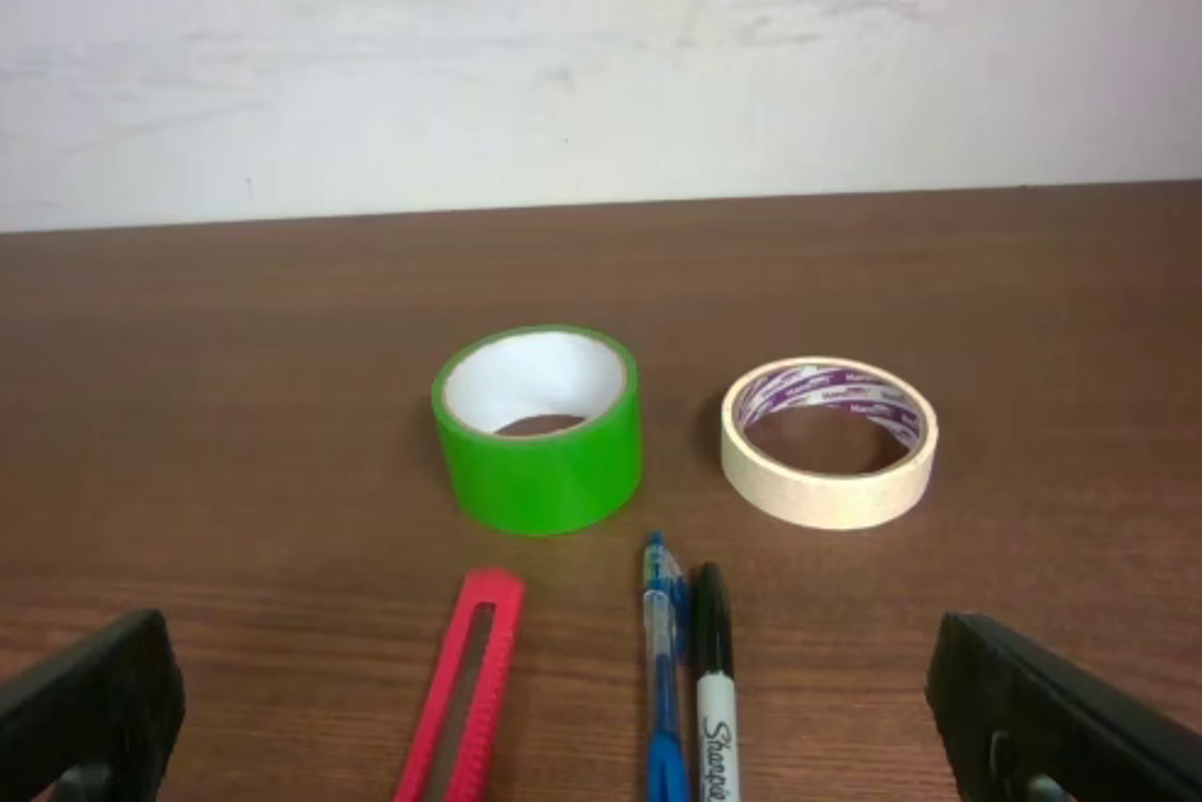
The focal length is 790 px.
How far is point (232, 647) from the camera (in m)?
0.30
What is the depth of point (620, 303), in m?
0.49
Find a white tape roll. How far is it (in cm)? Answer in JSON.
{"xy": [815, 498], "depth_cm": 31.9}
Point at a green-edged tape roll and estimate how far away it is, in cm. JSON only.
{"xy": [544, 483], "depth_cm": 32.2}
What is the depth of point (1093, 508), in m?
0.32
